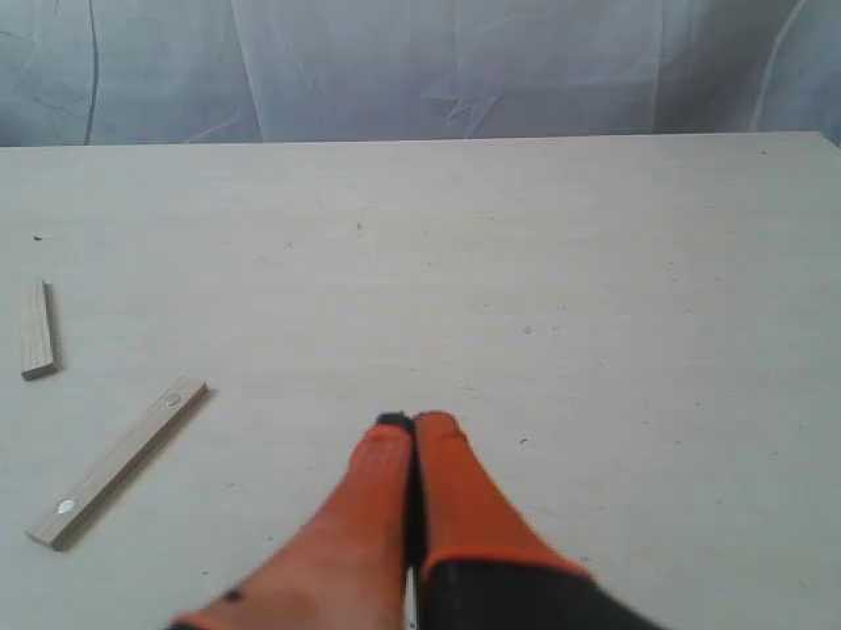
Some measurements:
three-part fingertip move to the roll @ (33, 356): not in view
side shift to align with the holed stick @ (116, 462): left: 15.3cm
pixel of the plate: not found
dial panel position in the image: dial panel not visible
